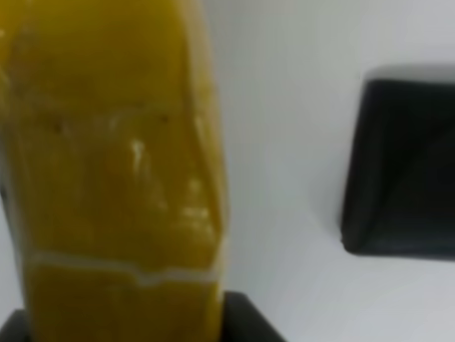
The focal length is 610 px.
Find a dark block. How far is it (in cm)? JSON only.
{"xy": [417, 173], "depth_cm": 25.0}
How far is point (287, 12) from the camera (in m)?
0.257
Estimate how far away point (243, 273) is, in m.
0.283
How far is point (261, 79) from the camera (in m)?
0.264
